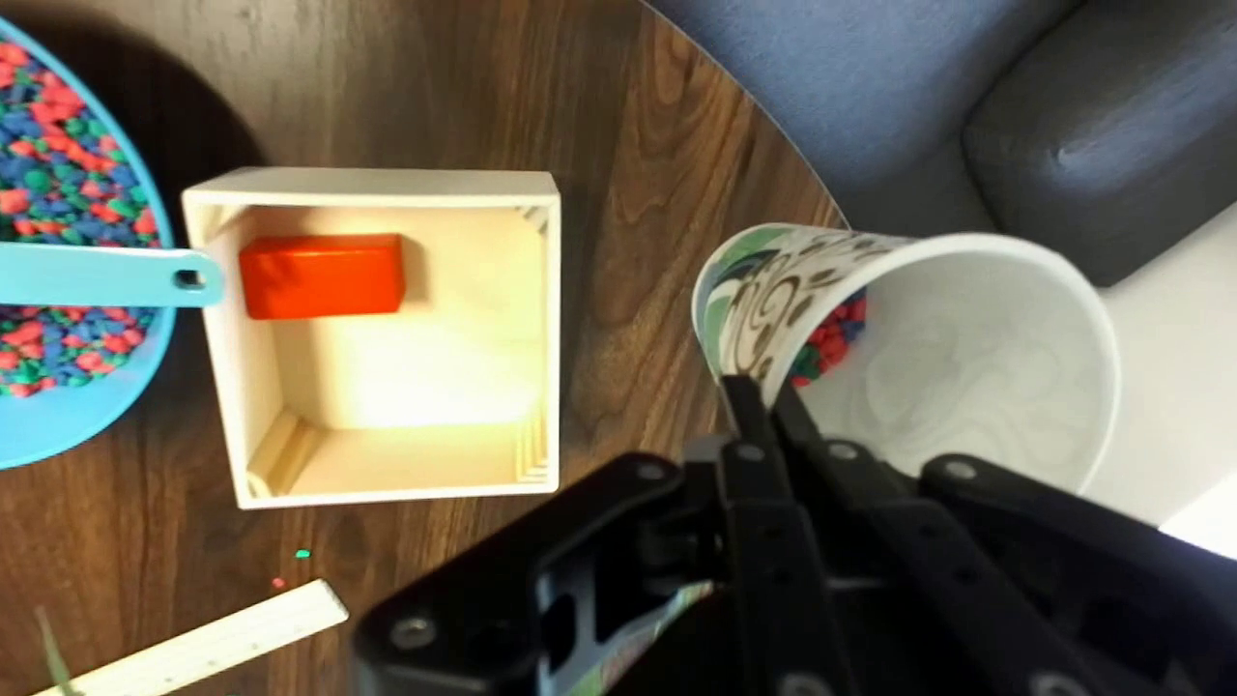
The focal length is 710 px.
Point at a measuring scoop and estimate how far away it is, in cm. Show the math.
Position in the image: (71, 276)
Edges: (110, 305), (112, 247)
Span in the image = √((112 − 110)² + (305 − 247)²) = 58 px
Actual span ≈ 2.1 cm
Distance = focal length × actual span ÷ span in the image = 710 × 2.1 ÷ 58 = 25.7 cm
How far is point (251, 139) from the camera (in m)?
0.30
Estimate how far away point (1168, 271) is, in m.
0.99
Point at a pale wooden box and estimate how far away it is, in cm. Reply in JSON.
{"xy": [388, 407], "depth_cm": 35.5}
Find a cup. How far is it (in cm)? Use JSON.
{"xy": [977, 373], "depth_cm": 20.3}
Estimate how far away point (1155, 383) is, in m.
0.93
